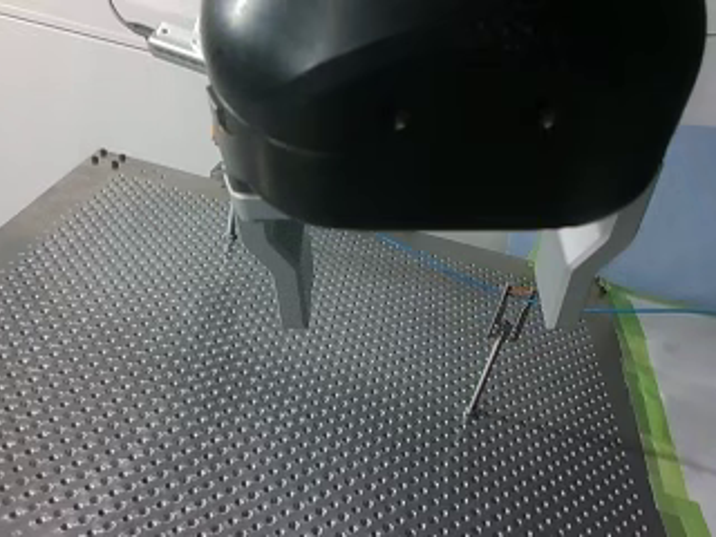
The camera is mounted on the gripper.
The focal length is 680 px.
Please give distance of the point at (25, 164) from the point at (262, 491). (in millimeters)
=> 1269 mm or so.
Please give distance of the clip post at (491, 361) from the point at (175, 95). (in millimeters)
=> 1030 mm or so.
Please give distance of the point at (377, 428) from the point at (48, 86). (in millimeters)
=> 1171 mm or so.
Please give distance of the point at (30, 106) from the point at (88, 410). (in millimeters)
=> 1098 mm or so.
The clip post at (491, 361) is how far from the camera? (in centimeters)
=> I'd estimate 70.2 cm.
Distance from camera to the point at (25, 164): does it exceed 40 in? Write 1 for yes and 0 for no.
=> 1
